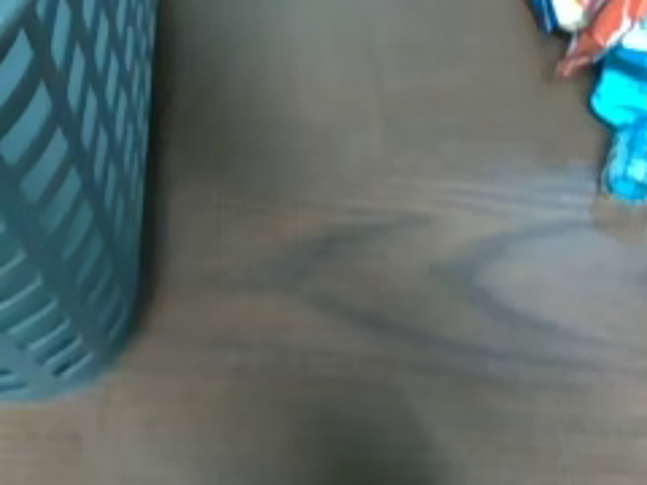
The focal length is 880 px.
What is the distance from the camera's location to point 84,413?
1.399 ft

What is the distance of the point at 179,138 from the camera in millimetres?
497

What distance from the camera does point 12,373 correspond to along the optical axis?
0.374m

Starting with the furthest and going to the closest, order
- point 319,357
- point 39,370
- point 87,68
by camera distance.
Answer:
1. point 319,357
2. point 39,370
3. point 87,68

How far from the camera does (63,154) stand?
0.965ft

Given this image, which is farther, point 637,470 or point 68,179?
point 637,470

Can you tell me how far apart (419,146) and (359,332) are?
115mm

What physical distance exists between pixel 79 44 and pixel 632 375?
29.7 cm

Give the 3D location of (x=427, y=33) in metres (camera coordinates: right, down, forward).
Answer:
(0.064, -0.128, 0.525)

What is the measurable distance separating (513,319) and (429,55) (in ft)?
0.568

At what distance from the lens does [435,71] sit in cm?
51.2

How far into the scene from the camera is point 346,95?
50.5 cm

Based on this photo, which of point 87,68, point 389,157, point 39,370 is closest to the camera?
point 87,68

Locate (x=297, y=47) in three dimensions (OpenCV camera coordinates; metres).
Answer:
(-0.015, -0.118, 0.524)

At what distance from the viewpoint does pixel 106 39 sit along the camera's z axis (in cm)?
33.3

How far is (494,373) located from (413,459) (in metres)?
0.057

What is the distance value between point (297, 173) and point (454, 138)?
0.090m

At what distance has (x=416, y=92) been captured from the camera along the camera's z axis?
505 mm

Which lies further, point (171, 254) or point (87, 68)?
point (171, 254)

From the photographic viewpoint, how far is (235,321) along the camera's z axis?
444 mm

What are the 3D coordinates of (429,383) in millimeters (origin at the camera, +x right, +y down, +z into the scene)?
(52, 67, 426)

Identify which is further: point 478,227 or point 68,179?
point 478,227

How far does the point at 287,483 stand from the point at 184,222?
0.147 meters
